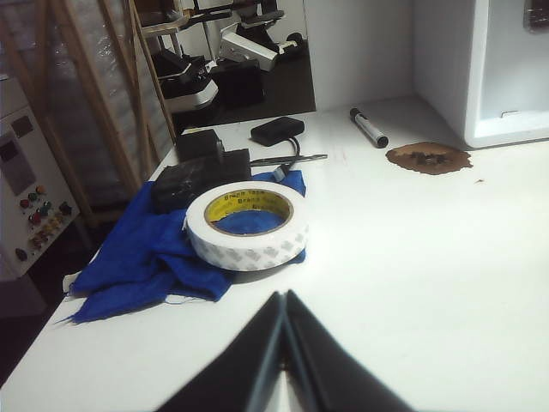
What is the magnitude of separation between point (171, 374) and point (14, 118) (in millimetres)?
1624

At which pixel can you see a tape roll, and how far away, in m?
(247, 225), 0.354 m

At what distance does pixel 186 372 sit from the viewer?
0.269 meters

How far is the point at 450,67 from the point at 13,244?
59.43 inches

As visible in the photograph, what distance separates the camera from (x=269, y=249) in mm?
313

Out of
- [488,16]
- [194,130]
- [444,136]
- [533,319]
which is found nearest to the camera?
[533,319]

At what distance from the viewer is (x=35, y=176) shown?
5.203 ft

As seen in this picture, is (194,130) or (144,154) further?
(144,154)

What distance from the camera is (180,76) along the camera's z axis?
103.47 inches

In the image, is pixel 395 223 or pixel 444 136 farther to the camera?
pixel 444 136

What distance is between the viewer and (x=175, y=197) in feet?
1.313

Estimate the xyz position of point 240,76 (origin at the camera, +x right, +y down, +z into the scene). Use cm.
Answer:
(-33.7, -106.6, 319.1)

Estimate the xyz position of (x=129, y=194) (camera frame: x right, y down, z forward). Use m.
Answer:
(-0.792, -0.066, 2.025)

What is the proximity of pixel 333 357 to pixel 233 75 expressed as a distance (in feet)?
10.896

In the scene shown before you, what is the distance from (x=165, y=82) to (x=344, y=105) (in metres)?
2.216

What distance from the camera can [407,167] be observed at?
460mm

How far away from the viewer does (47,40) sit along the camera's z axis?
1619mm

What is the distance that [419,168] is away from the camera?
45.4cm
